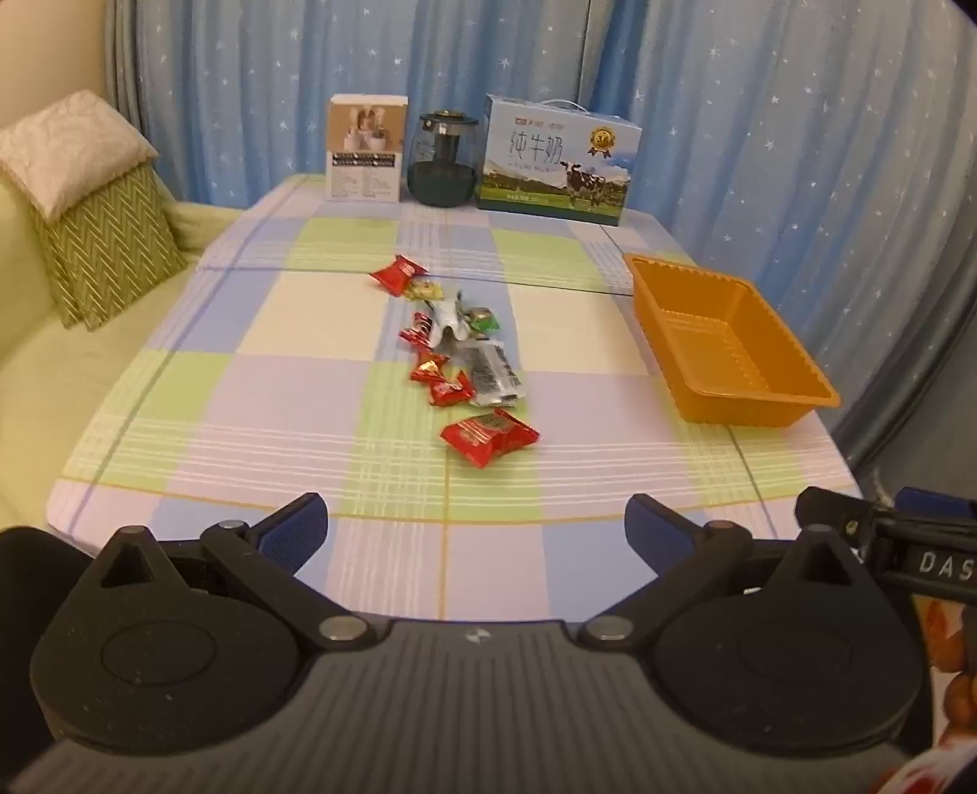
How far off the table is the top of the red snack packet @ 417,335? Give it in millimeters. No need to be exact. 18
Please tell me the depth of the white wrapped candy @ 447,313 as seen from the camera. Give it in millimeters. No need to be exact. 473
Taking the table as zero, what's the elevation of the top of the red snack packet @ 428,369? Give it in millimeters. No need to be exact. 17
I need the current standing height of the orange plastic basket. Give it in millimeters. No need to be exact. 66
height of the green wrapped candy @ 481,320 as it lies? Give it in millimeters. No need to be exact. 23
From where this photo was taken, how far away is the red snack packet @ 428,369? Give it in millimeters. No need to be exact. 416
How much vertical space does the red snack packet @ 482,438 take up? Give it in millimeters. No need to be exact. 33
